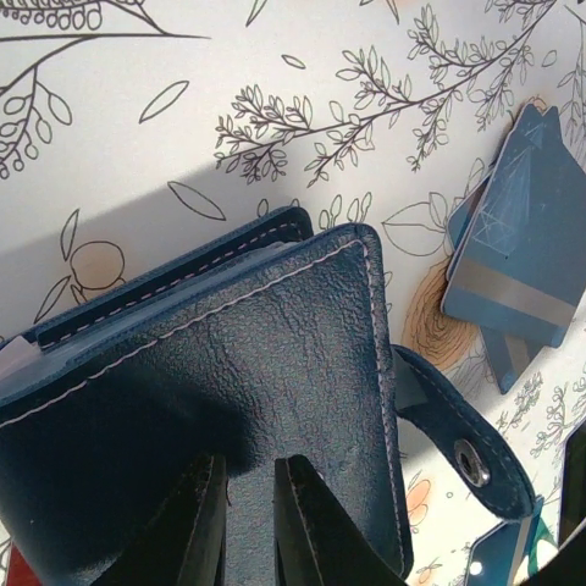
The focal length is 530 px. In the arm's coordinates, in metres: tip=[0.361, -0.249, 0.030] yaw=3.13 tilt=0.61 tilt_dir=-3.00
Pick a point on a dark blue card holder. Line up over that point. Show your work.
Dark blue card holder: at (259, 354)
Where the gripper would land: (246, 477)
Gap right in the image ≈ 0.003 m
Gap up in the image ≈ 0.025 m
Image right, in the arm's axes = (cos(yaw), sin(yaw)) = (cos(3.13), sin(3.13)) = (-1.000, 0.012)
Image up, in the arm's axes = (-sin(yaw), cos(yaw)) = (-0.012, -1.000)
Move = gap right · image right + gap up · image up = 0.003 · (-1.000, 0.012) + 0.025 · (-0.012, -1.000) = (-0.003, -0.025) m
Target = tip + move = (0.361, -0.249) + (-0.003, -0.025) = (0.358, -0.274) m
Distance to move = √((-0.003)² + (-0.025)²) = 0.025 m
Already lined up (within 0.02 m)? 0.025 ≥ 0.02, so no
